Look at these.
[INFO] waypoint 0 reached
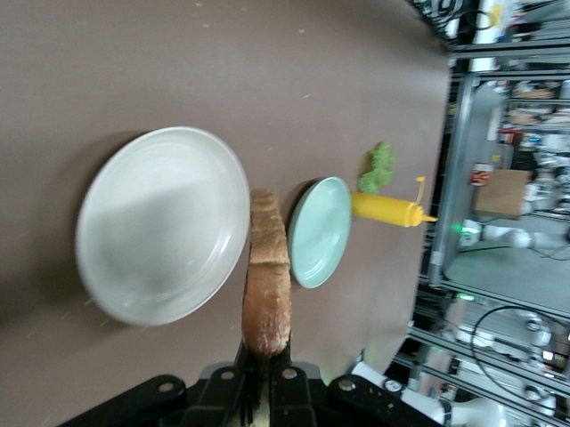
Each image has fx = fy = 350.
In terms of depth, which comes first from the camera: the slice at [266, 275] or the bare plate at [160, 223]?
The slice
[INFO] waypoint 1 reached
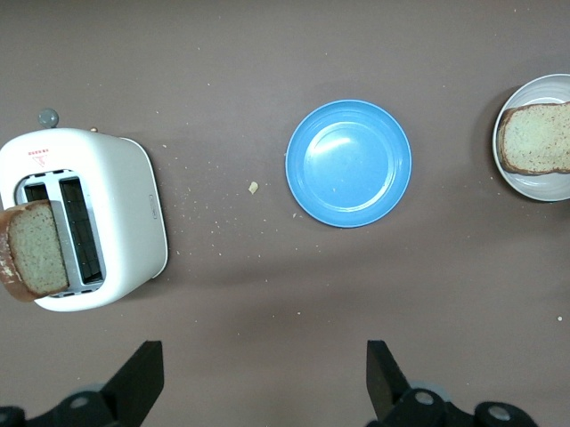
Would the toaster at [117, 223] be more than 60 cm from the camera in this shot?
No
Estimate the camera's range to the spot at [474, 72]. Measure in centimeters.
55.3 cm
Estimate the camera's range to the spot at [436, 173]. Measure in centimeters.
56.9 cm
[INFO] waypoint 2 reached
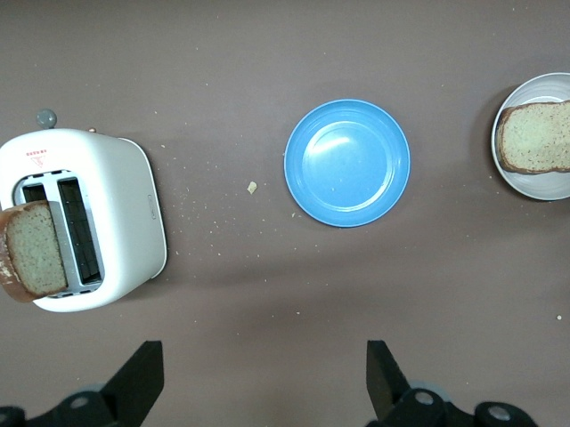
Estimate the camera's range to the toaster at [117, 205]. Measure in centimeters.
42.2 cm
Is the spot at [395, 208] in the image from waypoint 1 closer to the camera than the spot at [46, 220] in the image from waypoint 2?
No
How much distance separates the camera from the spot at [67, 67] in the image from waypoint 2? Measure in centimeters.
54.2 cm
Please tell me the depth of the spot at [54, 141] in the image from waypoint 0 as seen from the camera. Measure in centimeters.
26.8 cm
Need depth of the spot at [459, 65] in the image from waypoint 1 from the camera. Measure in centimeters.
55.2 cm
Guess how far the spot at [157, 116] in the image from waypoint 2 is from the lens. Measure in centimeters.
55.2 cm
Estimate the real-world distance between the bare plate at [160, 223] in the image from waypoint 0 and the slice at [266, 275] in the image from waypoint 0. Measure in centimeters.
24.5 cm
